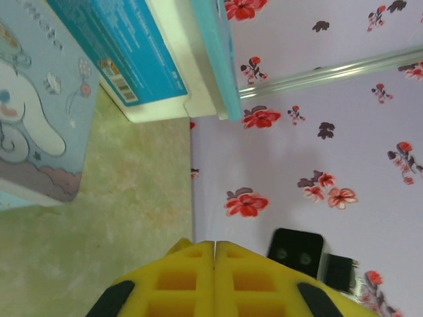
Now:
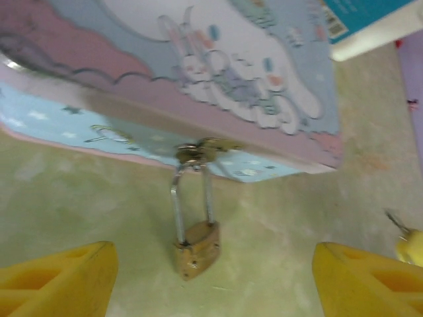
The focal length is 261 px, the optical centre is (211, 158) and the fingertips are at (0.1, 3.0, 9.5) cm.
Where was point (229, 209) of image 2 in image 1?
out of view
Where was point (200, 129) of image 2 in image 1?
out of view
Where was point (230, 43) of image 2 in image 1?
out of view
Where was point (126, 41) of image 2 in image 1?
out of view
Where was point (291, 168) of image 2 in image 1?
[19, 198]
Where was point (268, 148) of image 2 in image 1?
out of view
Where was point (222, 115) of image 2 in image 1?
out of view
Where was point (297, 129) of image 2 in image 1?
[22, 159]
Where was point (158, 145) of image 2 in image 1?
out of view
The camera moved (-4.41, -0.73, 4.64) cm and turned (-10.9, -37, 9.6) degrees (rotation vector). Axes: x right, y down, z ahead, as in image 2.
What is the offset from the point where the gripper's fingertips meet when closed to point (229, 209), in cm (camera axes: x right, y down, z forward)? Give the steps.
In image 1: out of view, so can't triangulate
Estimated depth: about 19.3 cm
Right of the camera = (x - centre x) * depth / focal length = (229 - 211) * 19.3 / 261 = 1.3 cm
Down from the camera = (y - centre y) * depth / focal length = (209 - 158) * 19.3 / 261 = 3.8 cm
Offset = (right, down, depth) - fingertips = (1.3, 3.8, 19.3) - (0.1, 3.0, 9.5) = (1.2, 0.8, 9.8) cm
Between the fingers? no
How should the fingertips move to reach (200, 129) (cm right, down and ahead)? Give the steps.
In image 1: out of view, so can't triangulate
Estimated depth: about 9.9 cm
Right of the camera = (x - centre x) * depth / focal length = (200 - 211) * 9.9 / 261 = -0.4 cm
Down from the camera = (y - centre y) * depth / focal length = (129 - 158) * 9.9 / 261 = -1.1 cm
Offset = (right, down, depth) - fingertips = (-0.4, -1.1, 9.9) - (0.1, 3.0, 9.5) = (-0.5, -4.1, 0.4) cm
Between the fingers? no
